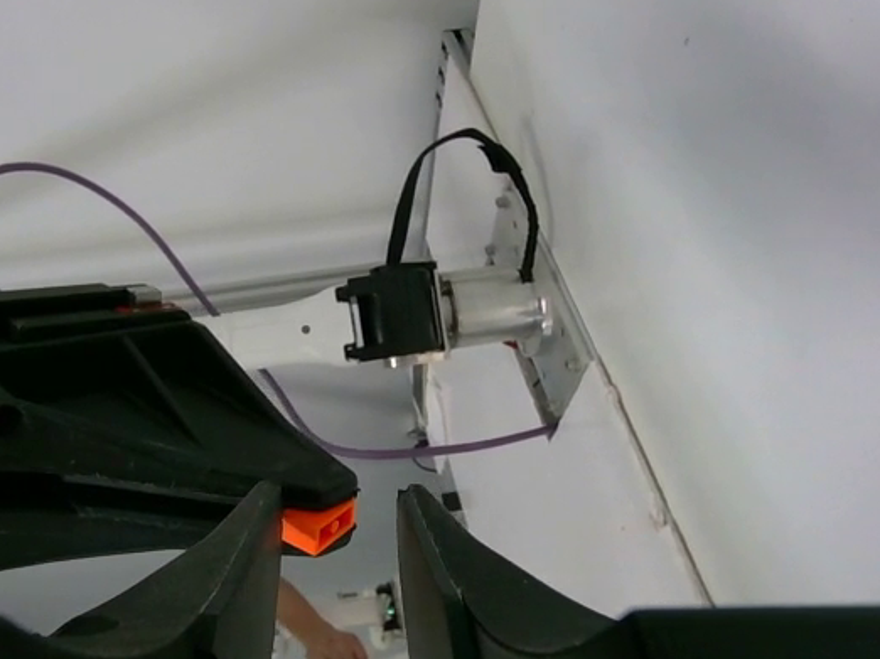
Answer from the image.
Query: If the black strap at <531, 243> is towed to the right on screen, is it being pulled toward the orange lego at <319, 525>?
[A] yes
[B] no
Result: B
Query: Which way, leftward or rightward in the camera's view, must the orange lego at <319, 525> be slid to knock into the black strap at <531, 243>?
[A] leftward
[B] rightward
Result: B
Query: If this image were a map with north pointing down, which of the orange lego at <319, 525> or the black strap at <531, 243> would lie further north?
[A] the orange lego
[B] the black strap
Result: A
